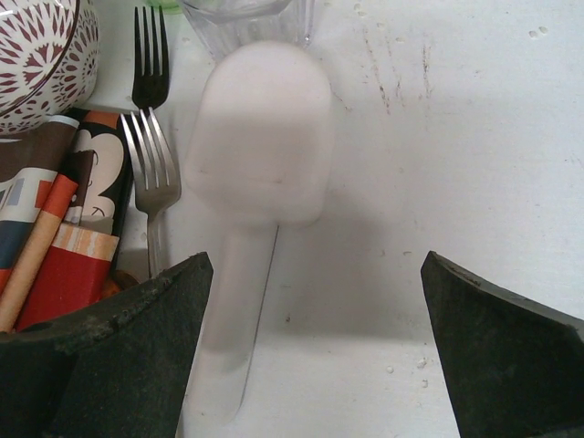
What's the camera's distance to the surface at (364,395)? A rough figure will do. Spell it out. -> sixteen centimetres
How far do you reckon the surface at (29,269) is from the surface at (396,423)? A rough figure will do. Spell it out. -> nineteen centimetres
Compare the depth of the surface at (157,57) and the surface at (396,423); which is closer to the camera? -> the surface at (396,423)
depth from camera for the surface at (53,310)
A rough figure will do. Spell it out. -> seventeen centimetres
